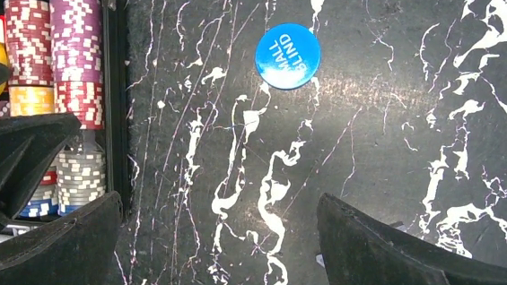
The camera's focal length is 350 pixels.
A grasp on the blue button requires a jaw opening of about 4.9 centimetres.
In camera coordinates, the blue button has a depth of 27.1 centimetres.
